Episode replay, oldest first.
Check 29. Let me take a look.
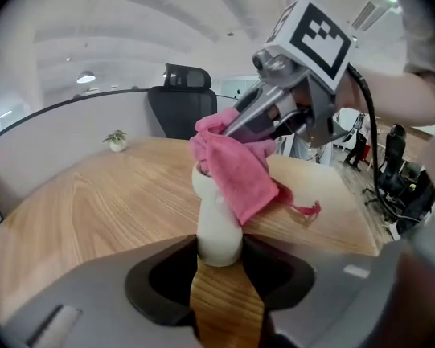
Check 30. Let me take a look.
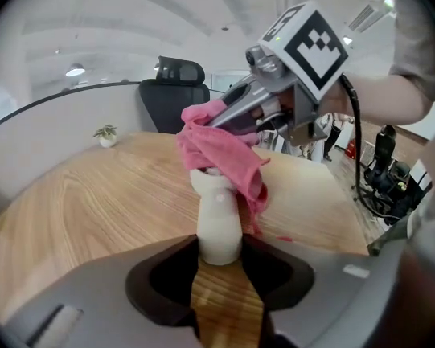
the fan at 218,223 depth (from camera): 100 mm
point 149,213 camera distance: 140 mm
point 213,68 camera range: 4101 mm
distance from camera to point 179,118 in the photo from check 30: 705 mm
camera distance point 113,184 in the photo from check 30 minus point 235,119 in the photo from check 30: 62 mm
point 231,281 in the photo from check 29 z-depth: 81 mm
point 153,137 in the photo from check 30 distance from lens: 433 mm
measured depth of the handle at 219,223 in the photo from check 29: 100 mm
